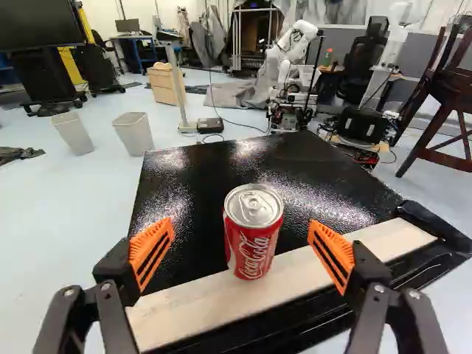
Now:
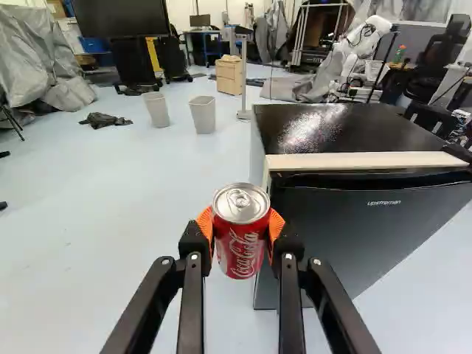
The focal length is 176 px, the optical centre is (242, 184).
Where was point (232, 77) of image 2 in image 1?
[169, 86]
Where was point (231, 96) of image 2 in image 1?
[171, 106]
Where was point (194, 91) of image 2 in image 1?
[127, 104]
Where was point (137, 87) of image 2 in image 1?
[52, 105]
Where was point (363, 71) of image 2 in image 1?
[297, 76]
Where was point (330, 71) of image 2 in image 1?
[268, 77]
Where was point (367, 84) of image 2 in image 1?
[303, 89]
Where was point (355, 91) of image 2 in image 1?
[293, 97]
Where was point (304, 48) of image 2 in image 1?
[243, 53]
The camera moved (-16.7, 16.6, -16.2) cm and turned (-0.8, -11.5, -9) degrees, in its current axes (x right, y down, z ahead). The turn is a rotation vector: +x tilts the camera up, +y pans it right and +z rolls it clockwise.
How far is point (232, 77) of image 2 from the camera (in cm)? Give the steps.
Match in image 1: (169, 86)
Lens distortion: small
Without the rotation = (169, 86) rotated by (0.8, 11.5, 9) degrees = (222, 81)
Shift in x = 222 - 232 = -10 px
Pixels from centre = 222 - 242 = -20 px
Depth = (focal length · move right - pixels from centre · move ahead) / shift = (176 · (-16.7) - (-20) · (-16.2)) / (-10) = (-2939.2 - 324) / (-10) = -3263.2 / (-10) = 326.3 cm
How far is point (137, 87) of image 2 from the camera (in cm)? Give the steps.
Match in image 1: (52, 105)
Lens distortion: too large to triangulate
Depth ≈ 360.7 cm
